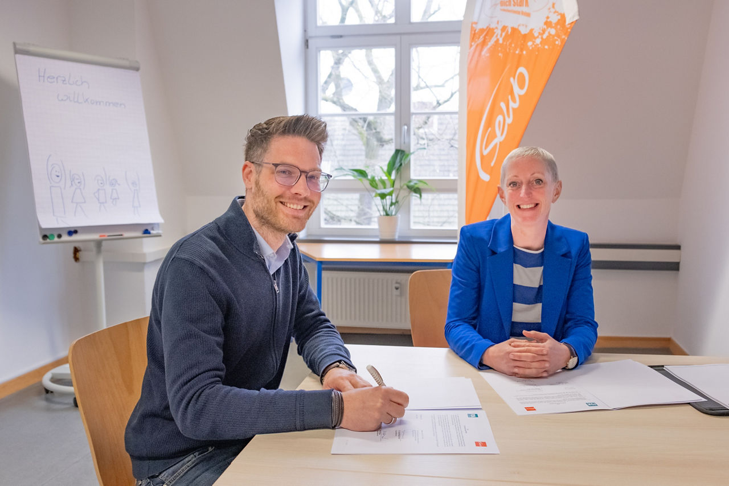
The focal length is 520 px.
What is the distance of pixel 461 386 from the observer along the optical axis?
1.18 m

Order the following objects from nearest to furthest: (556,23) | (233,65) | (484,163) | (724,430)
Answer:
(724,430) < (556,23) < (484,163) < (233,65)

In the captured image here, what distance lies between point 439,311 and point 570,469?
1030mm

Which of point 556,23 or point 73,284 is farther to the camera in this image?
point 73,284

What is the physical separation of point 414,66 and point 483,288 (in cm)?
305

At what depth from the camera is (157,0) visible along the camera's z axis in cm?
346

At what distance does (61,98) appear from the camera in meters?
2.69

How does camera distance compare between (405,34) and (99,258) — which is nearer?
(99,258)

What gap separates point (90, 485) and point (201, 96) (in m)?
2.69

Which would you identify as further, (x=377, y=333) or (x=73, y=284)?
(x=377, y=333)

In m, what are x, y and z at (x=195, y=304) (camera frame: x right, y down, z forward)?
(-0.33, 0.12, 1.01)

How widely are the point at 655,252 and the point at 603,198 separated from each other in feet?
1.70

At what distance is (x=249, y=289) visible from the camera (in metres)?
1.15

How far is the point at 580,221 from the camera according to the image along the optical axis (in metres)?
3.86

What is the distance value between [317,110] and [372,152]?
23.1 inches

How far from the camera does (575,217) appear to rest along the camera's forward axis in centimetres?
386

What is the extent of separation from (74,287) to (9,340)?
0.59 meters

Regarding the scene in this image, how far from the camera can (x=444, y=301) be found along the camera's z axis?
1.85 metres

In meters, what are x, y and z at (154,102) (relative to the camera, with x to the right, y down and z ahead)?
(-1.47, -0.99, 3.65)

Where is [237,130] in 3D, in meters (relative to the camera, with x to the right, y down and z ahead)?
(-0.96, -0.85, 3.95)

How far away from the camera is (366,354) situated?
143cm

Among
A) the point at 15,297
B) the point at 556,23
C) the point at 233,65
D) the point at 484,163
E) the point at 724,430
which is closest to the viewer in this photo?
the point at 724,430

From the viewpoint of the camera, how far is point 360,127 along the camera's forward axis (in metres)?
4.33
